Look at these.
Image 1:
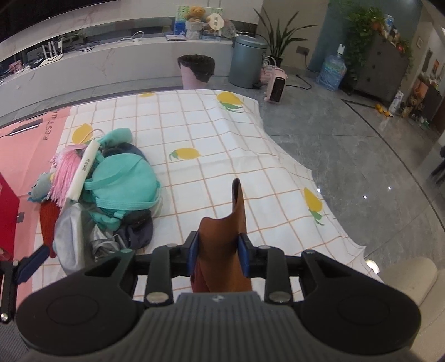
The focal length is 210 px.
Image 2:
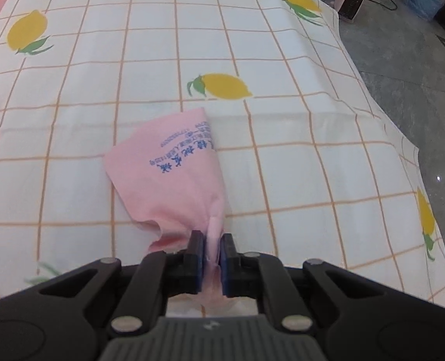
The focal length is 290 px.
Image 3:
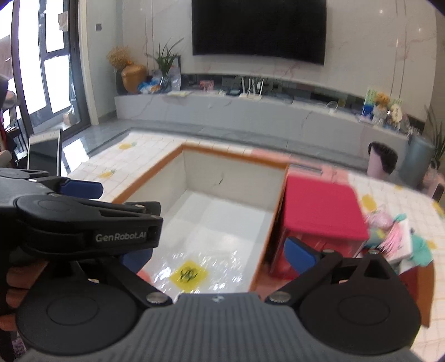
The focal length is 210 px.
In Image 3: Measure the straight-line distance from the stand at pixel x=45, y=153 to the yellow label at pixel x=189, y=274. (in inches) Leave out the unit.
16.8
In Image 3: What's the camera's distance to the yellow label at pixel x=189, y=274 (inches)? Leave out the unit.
11.6
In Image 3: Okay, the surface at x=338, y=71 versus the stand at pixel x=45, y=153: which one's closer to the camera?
stand at pixel x=45, y=153
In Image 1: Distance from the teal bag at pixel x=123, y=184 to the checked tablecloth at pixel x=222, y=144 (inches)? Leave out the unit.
7.0
